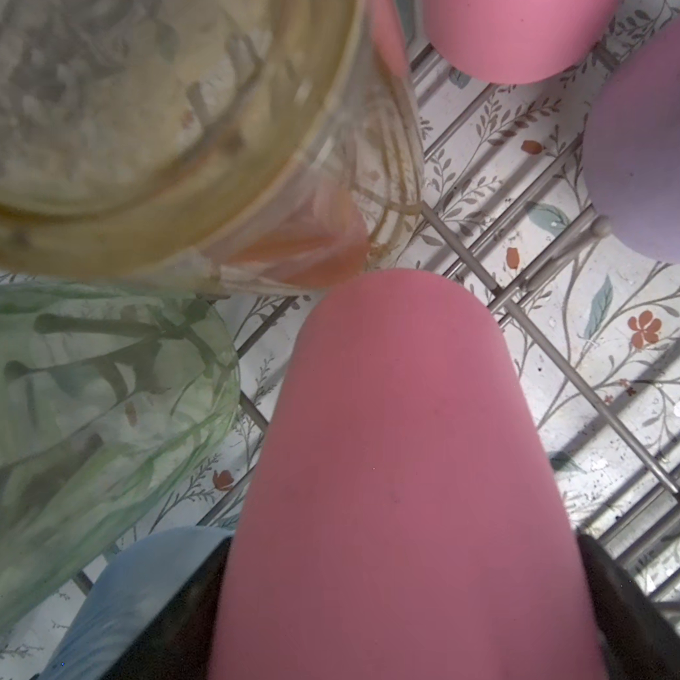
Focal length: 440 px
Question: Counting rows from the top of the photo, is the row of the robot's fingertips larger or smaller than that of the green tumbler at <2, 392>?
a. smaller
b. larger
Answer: b

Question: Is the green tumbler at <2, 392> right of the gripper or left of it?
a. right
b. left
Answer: b

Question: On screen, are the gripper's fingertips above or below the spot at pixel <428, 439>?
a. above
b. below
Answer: b

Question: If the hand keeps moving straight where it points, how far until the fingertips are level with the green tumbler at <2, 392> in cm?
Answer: 0.5 centimeters

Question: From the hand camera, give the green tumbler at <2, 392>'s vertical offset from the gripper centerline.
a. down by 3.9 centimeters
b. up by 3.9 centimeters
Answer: b

